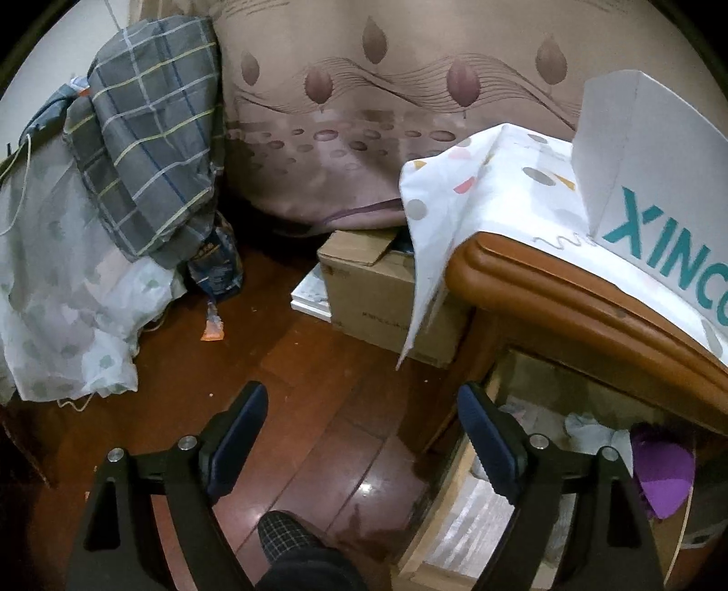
1. how far is it point 210,219 to point 265,117
In millimetres, please. Return JSON.
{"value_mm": 292}
2. quick q: point 210,219 under 320 mm from the cam? Return JSON.
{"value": false}
3. In this image, which is closer: point 456,199 or point 265,117? Return JSON.
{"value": "point 456,199"}
4. What distance is point 143,172 from the camera at? In millimetres, please. Return JSON.
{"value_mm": 432}
5. Say the depth of point 251,158. In millimetres, please. Return JSON.
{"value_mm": 600}
6. Estimate depth: point 360,112. In millimetres, please. Return JSON.
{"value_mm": 434}
7. What's the distance from my viewpoint to point 280,436? In millimetres, please. Return JSON.
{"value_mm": 523}
